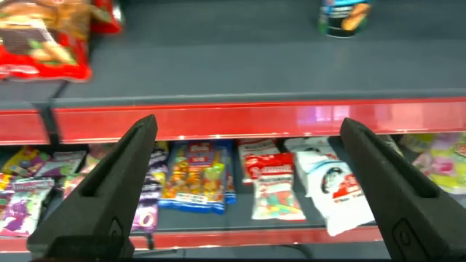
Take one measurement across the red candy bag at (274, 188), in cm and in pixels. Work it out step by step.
Physical size ~ 14.5 cm
Edge pixels: (271, 155), (278, 219)
Apparent size = sqrt((278 - 271)**2 + (219 - 155)**2) = 64 px
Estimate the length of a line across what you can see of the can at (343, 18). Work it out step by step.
Physical size ~ 5.6 cm
Edge pixels: (319, 18), (366, 18)
Apparent size = 366 - 319 = 47 px
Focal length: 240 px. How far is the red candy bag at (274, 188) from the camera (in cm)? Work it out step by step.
Distance = focal length * physical size / apparent size = 240 * 14.5 / 64 = 54.4 cm
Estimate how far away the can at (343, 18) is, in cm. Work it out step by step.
Distance = focal length * physical size / apparent size = 240 * 5.6 / 47 = 28.6 cm
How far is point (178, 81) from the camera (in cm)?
24.5
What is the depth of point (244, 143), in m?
0.615
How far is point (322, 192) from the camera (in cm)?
51.8
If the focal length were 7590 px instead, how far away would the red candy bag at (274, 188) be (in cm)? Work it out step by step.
Distance = focal length * physical size / apparent size = 7590 * 14.5 / 64 = 1719.6 cm
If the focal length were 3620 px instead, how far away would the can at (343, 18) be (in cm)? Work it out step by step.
Distance = focal length * physical size / apparent size = 3620 * 5.6 / 47 = 431.3 cm
